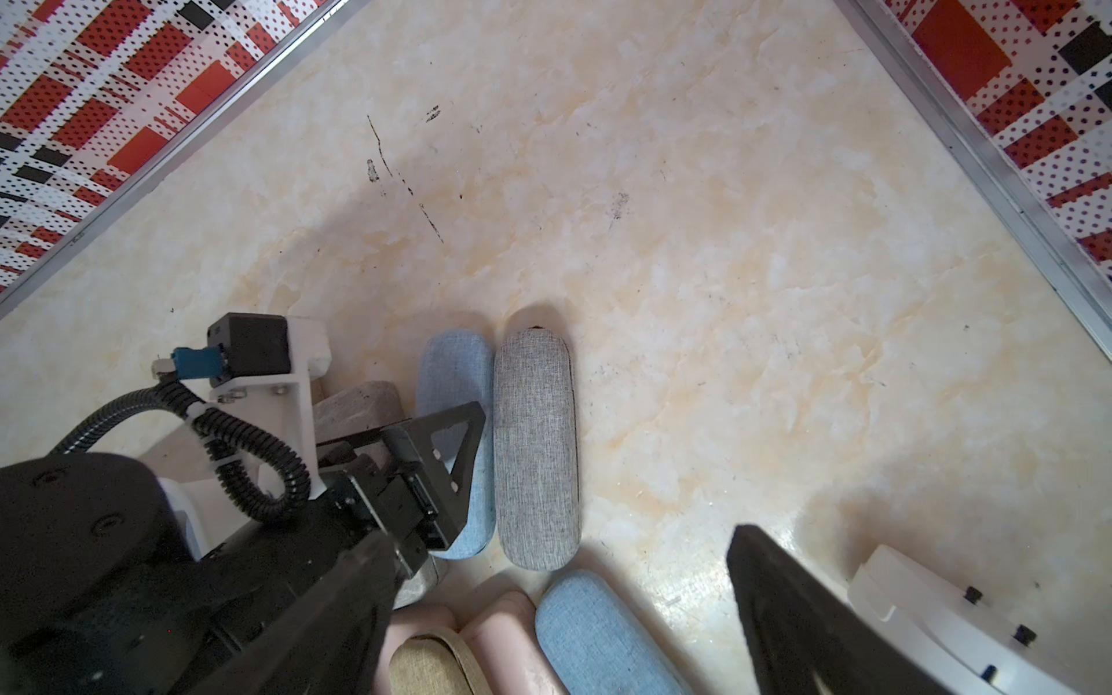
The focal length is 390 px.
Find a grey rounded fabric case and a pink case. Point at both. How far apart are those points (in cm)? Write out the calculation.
Grey rounded fabric case: at (534, 399), depth ≈ 28.8 cm
Pink case: at (500, 635), depth ≈ 28.0 cm
Gap in the image plane ≈ 15.9 cm
Depth gap = 28.8 − 28.0 = 0.8 cm
Distance = √(gap in the image plane² + depth gap²) = √(15.9² + 0.8²) = 15.9 cm
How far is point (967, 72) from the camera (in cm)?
27.8
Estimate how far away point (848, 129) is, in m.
0.283
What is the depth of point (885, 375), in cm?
26.4
